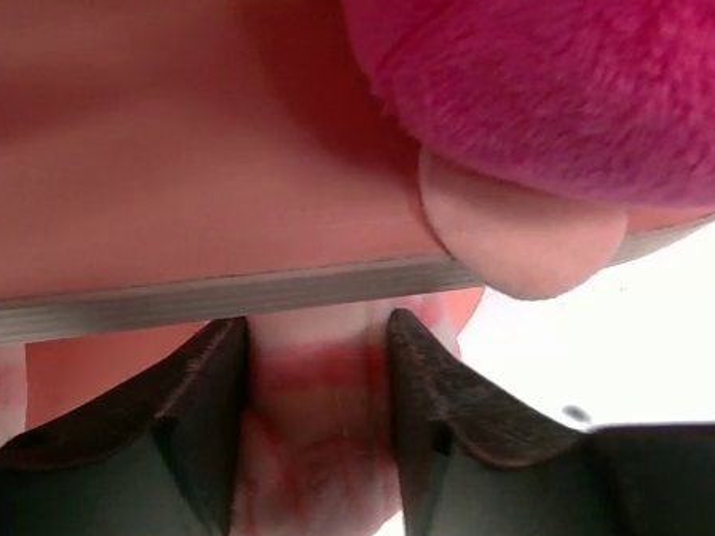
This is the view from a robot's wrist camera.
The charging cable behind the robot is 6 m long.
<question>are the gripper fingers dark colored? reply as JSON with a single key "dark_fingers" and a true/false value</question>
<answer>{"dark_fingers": true}</answer>
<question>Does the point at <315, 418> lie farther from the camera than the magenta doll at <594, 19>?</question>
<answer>yes</answer>
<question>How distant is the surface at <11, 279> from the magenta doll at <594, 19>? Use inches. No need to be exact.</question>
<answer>~2 inches</answer>
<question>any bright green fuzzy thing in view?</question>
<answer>No, there's nothing bright green and fuzzy here.</answer>
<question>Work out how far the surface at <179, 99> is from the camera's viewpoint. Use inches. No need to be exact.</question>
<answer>Roughly 3 inches from the viewpoint.</answer>
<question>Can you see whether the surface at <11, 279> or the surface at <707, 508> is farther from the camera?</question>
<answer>The surface at <11, 279> is further.</answer>
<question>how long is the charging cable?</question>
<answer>6 m</answer>
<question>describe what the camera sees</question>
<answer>Two dark gripper fingers sit around a soft pink and whitish striped item, below a pinkish surface with a grey edge and a fuzzy magenta object at the top right.</answer>
